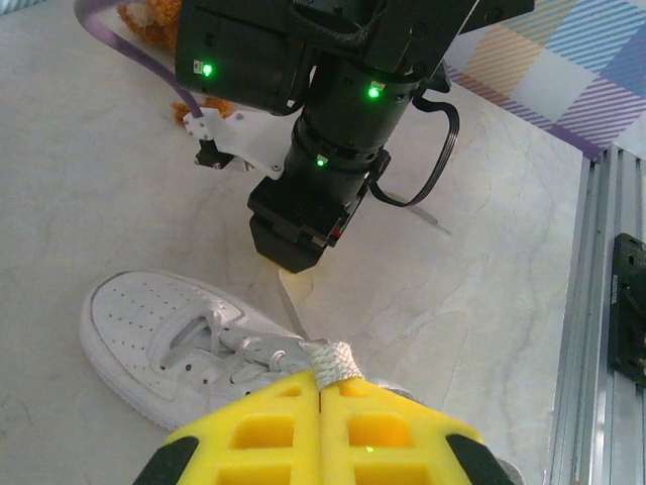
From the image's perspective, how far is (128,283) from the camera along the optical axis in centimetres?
25.9

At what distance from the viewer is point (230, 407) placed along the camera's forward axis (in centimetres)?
7.3

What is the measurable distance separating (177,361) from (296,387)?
161 millimetres

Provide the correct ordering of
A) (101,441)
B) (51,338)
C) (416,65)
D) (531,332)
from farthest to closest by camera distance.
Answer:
(531,332)
(51,338)
(101,441)
(416,65)

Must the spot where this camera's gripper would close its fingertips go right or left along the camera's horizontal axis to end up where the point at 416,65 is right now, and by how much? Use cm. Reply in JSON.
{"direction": "right", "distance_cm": 4.3}

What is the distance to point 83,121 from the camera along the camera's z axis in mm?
392

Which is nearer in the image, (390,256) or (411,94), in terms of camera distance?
(411,94)

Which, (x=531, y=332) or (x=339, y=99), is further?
(x=531, y=332)

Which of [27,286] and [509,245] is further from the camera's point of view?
[509,245]

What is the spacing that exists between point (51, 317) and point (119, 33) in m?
0.368

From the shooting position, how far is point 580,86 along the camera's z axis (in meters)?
0.597

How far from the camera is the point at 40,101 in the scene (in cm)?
39.4

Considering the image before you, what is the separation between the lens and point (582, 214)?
0.520 metres

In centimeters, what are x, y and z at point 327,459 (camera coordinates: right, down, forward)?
(0.2, 3.2, 5.8)

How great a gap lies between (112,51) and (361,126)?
39.9 centimetres

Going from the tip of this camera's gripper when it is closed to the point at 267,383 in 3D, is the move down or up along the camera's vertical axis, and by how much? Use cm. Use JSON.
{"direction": "down", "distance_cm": 3.8}

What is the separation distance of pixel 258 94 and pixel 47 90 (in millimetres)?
333

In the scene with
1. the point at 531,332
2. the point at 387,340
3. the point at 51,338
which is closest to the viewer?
the point at 51,338

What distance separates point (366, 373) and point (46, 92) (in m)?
0.418

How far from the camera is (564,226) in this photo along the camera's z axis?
1.578 feet

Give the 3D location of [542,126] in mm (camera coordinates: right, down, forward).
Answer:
(379, -197, 660)

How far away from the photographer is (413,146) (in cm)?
49.9

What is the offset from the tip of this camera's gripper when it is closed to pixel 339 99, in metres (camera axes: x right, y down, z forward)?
(0.011, -0.109, 0.111)

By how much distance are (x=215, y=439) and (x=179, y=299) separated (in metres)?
0.203

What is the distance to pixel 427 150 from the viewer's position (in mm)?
502

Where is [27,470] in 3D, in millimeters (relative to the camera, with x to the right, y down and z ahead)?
(-173, 135, 235)

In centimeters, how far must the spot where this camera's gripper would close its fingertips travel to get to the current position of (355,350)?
24.3
